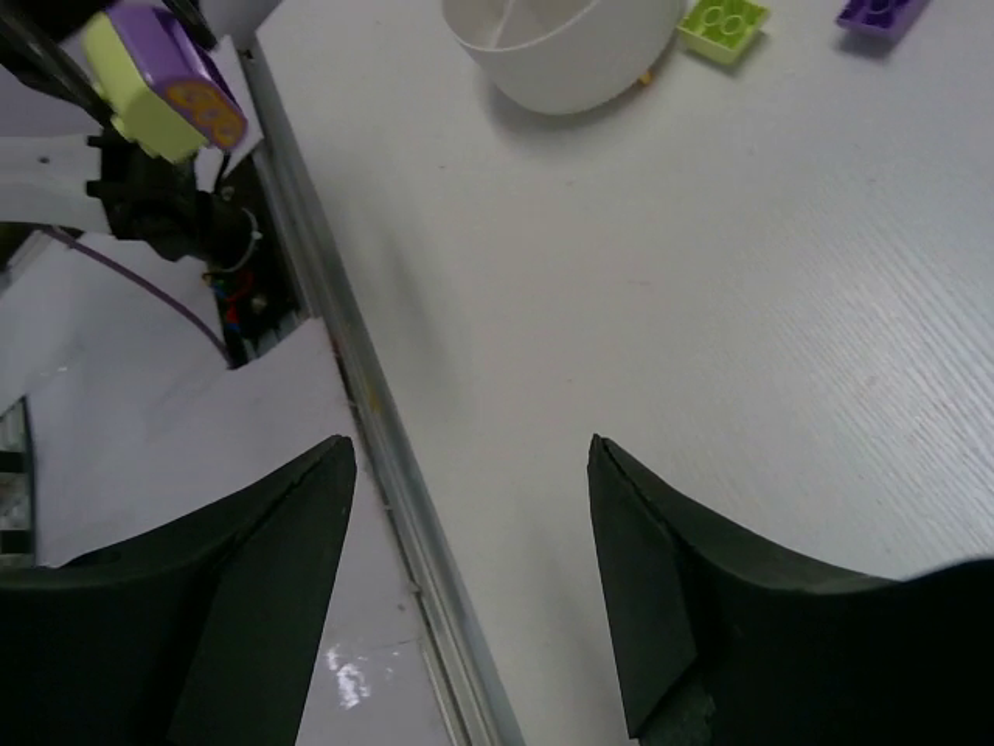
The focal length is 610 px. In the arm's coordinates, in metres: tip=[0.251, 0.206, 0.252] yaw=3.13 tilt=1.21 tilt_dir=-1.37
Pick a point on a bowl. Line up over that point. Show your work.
Bowl: at (569, 47)
Where the gripper would land: (692, 505)
Error right in the image ≈ -0.032 m
Error up in the image ≈ 0.264 m
Image right, in the arm's axes = (cos(yaw), sin(yaw)) = (cos(3.13), sin(3.13)) = (-1.000, 0.012)
Image up, in the arm's axes = (-sin(yaw), cos(yaw)) = (-0.012, -1.000)
Move = error right * image right + error up * image up = -0.032 * (-1.000, 0.012) + 0.264 * (-0.012, -1.000) = (0.029, -0.264) m
Goal = tip + move = (0.251, 0.206) + (0.029, -0.264) = (0.280, -0.058) m
Length of the move = sqrt(0.029^2 + (-0.264)^2) = 0.266 m
Lined up to begin with (within 0.02 m)? 0.266 >= 0.02, so no
